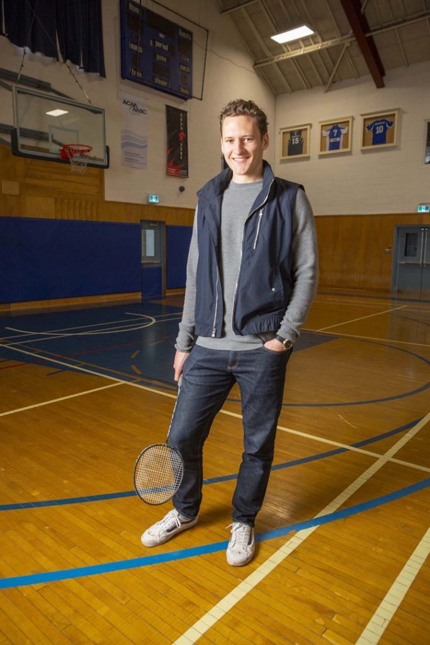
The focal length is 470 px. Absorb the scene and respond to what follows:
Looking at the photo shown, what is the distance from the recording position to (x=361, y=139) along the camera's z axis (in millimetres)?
15492

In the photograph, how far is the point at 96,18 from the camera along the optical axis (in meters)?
11.2

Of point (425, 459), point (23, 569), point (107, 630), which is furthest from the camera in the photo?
point (425, 459)

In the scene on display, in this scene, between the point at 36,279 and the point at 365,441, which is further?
the point at 36,279

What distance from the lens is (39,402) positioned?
4426mm

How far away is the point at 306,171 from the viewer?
55.4ft

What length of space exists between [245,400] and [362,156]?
1545cm

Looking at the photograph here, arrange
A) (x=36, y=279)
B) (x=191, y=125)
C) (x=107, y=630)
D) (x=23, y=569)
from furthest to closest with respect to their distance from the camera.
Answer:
(x=191, y=125), (x=36, y=279), (x=23, y=569), (x=107, y=630)

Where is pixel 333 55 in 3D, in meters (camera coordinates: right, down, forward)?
(3.79, -8.54, 15.18)

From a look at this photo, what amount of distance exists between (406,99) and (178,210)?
7825 mm

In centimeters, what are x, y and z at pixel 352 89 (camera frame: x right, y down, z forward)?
(453, -766, 1556)

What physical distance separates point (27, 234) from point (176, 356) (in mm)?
9563

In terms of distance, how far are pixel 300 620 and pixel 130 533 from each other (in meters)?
0.95

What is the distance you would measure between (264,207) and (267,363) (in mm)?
643

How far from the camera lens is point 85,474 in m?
3.04

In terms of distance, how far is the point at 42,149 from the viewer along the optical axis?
10.3 meters

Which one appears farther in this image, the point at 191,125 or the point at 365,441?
the point at 191,125

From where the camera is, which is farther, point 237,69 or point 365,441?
point 237,69

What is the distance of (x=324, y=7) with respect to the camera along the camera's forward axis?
13.8 meters

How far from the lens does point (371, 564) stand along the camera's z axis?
2.20 m

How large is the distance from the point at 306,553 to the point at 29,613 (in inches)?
48.8

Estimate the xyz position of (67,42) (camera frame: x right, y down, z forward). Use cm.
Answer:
(-335, -637, 1078)

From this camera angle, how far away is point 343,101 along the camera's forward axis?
621 inches
